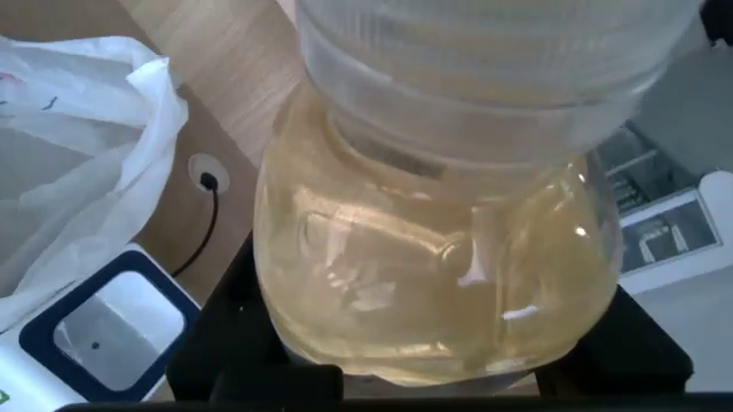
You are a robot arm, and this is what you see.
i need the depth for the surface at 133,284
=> It's roughly 30.9 cm from the lens.
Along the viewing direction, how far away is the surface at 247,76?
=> 37.8 cm, roughly.
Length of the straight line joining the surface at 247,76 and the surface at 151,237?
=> It comes to 18.5 cm.
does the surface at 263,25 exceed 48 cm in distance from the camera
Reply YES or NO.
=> NO.
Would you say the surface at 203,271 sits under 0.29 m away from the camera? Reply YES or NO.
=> NO.
